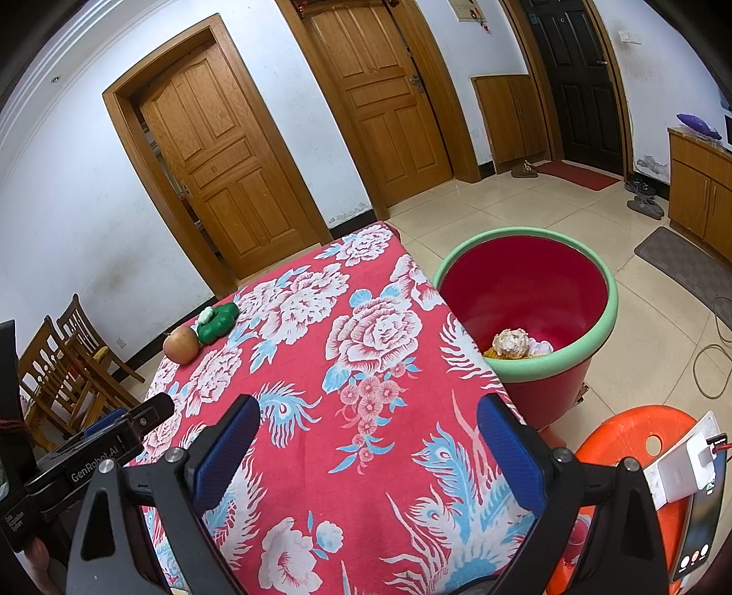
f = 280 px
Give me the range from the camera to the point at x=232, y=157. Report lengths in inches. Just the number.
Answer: 64.5
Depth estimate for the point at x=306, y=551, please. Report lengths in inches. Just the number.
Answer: 6.0
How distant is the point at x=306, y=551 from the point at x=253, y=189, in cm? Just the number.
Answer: 216.9
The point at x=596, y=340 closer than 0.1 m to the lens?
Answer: No
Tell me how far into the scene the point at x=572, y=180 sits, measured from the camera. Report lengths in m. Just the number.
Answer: 1.544
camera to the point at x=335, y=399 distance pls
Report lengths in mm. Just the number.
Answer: 261
